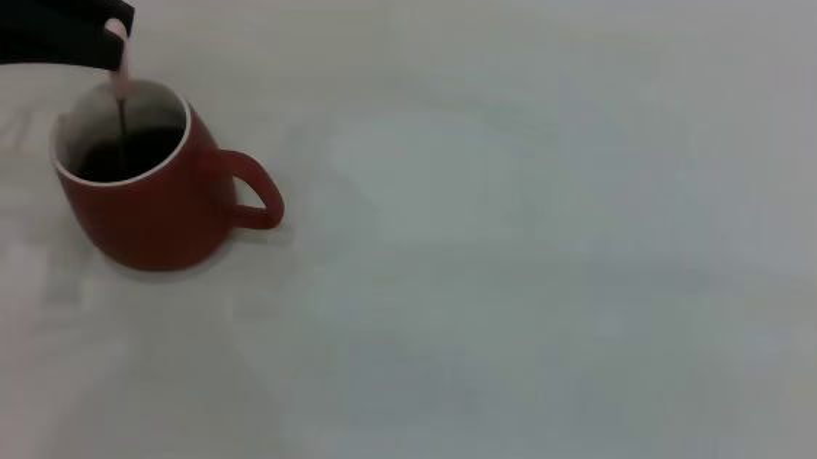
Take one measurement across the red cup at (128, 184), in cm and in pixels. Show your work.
Real size: about 9.0 cm
Edge pixels: (74, 212), (215, 142)
Apparent size = sqrt((215 - 74)^2 + (212 - 142)^2) = 157 px
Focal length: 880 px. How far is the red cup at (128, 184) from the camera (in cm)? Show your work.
Distance = focal length * real size / apparent size = 880 * 9.0 / 157 = 50.4 cm
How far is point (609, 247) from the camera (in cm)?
57.3
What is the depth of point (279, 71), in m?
0.650
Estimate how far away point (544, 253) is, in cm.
57.2
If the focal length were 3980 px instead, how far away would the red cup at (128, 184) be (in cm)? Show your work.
Distance = focal length * real size / apparent size = 3980 * 9.0 / 157 = 228.2 cm
